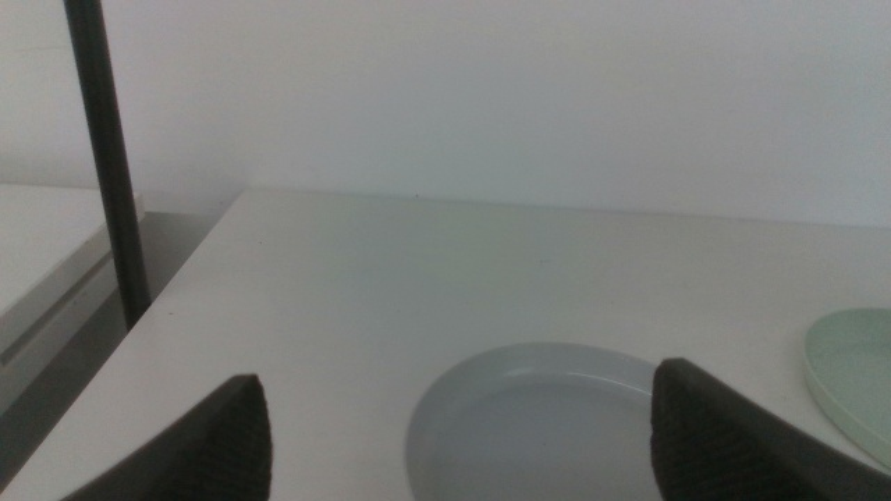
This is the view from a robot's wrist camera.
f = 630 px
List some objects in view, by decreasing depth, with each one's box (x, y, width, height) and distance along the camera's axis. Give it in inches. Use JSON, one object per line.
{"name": "green plate", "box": [805, 309, 86, 159], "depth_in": 17.4}
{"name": "black pole", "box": [64, 0, 86, 328], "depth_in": 14.4}
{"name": "gray plate", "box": [405, 344, 256, 157], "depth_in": 14.1}

